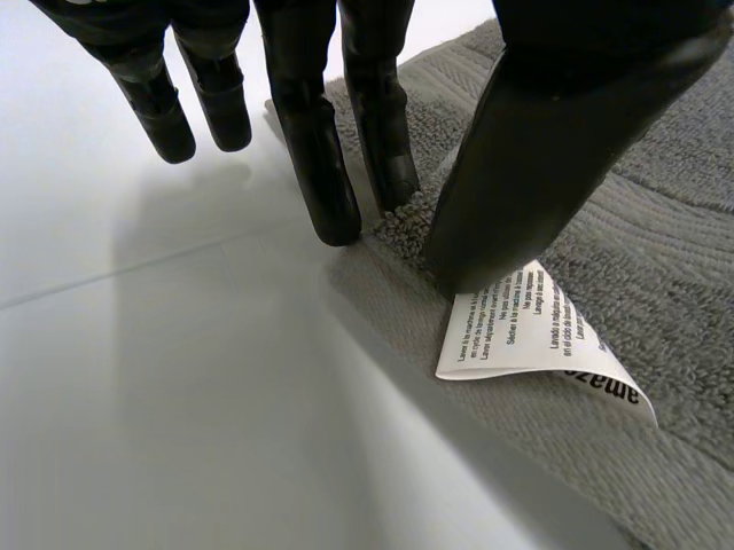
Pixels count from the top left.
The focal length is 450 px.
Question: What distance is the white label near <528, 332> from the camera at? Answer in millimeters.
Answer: 118 mm

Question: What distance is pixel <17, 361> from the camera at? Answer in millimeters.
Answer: 130 mm

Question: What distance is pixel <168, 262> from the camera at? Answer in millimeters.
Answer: 152 mm

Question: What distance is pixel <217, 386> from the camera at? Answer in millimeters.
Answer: 121 mm

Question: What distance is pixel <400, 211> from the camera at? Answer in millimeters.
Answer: 159 mm

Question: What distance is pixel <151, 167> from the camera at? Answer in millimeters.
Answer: 187 mm

